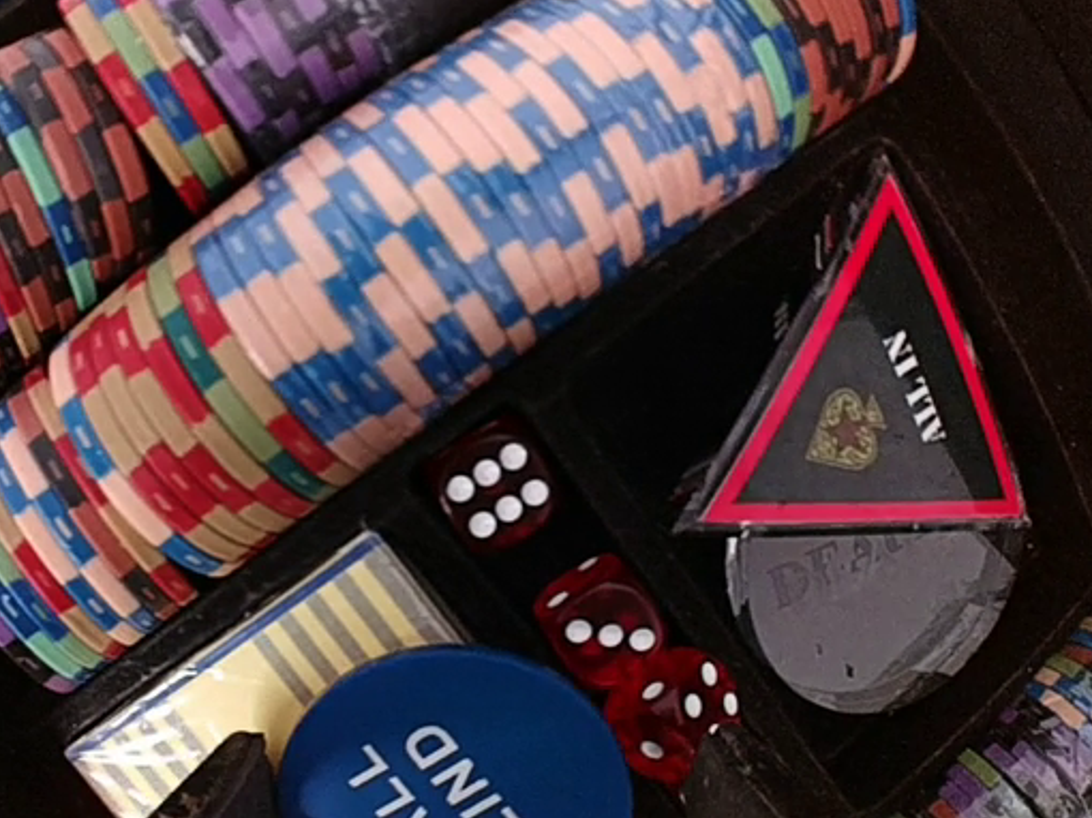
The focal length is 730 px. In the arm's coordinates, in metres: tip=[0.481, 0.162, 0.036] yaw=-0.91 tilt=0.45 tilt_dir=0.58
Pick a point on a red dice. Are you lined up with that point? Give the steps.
Red dice: at (596, 613)
Where the gripper would land: (484, 767)
Offset right in the picture ≈ 0.017 m
Offset up in the picture ≈ 0.021 m
Picture right, in the arm's axes = (cos(yaw), sin(yaw)) = (cos(-0.91), sin(-0.91)) = (0.614, -0.790)
Picture up, in the arm's axes = (-sin(yaw), cos(yaw)) = (0.790, 0.614)
Move = offset right × picture right + offset up × picture up = 0.017 × (0.614, -0.790) + 0.021 × (0.790, 0.614) = (0.027, -0.001) m
Goal = tip + move = (0.481, 0.162) + (0.027, -0.001) = (0.508, 0.161) m
Length of the move = √(0.027² + (-0.001)²) = 0.027 m
Lined up (within 0.02 m)? 0.027 ≥ 0.02, so no
